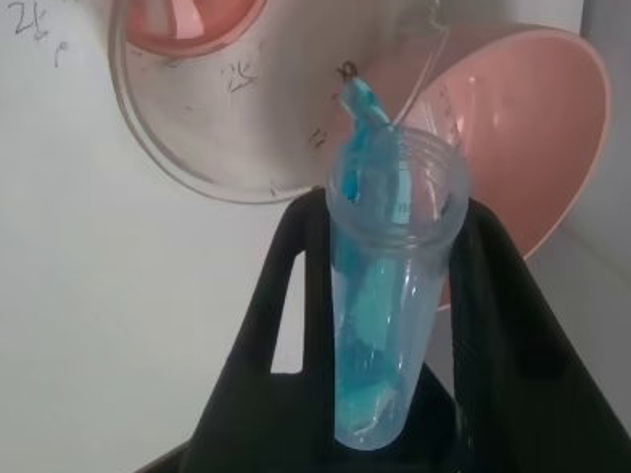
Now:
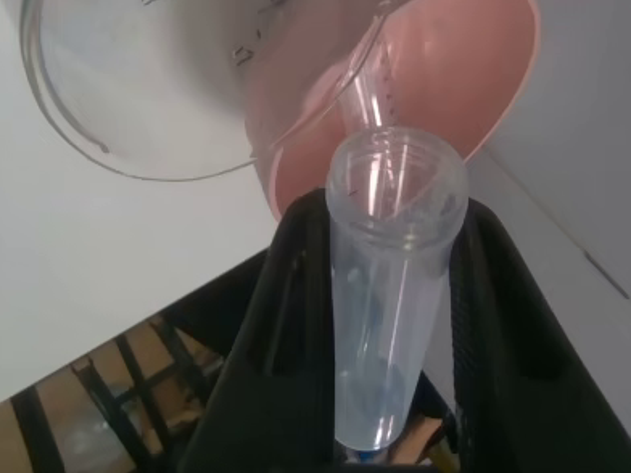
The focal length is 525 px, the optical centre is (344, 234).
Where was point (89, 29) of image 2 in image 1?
[183, 112]
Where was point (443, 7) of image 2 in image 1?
[509, 81]
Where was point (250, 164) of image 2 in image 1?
hidden
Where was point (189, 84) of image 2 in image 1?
[270, 165]
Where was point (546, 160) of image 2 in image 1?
out of view
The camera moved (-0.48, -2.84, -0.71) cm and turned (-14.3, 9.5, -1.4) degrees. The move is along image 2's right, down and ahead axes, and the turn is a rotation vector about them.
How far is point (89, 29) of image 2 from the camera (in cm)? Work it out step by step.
Same point in image 1: (183, 112)
Lens distortion: small
With the camera's turn undone = (183, 112) rotated by (14.3, -9.5, 1.4) degrees = (64, -60)
Parallax in y = -60 - 29 = -89 px
Pixels from centre = -60 - 234 = -294 px
Depth = (focal length * move down - pixels from centre * move ahead) / parallax = (525 * (-2.84) - (-294) * (-0.71)) / (-89) = (-1491 - 208.74) / (-89) = -1699.74 / (-89) = 19.1 cm
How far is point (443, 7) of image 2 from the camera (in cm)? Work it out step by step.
Same point in image 1: (509, 81)
Lens distortion: small
With the camera's turn undone = (509, 81) rotated by (14.3, -9.5, 1.4) degrees = (435, -63)
Parallax in y = -63 - 7 = -70 px
Pixels from centre = -63 - 234 = -297 px
Depth = (focal length * move down - pixels from centre * move ahead) / parallax = (525 * (-2.84) - (-297) * (-0.71)) / (-70) = (-1491 - 210.87) / (-70) = -1701.87 / (-70) = 24.3 cm
